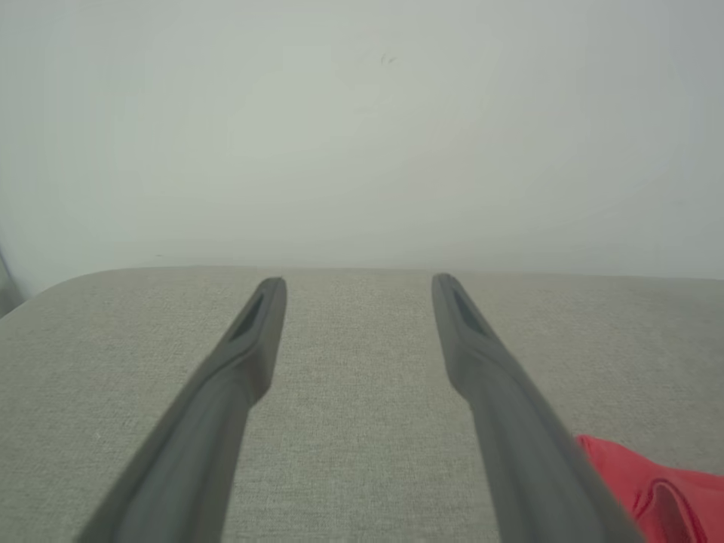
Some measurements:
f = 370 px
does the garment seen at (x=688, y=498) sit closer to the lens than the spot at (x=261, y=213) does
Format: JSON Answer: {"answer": true}
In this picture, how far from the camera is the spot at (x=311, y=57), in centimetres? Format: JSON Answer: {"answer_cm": 51.3}
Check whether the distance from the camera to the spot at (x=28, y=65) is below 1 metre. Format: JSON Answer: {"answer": true}
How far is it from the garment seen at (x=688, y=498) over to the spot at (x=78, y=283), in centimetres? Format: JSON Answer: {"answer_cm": 59.4}
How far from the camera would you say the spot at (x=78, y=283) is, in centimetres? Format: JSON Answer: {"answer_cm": 45.9}
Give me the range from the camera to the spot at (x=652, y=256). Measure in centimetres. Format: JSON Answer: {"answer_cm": 68.7}
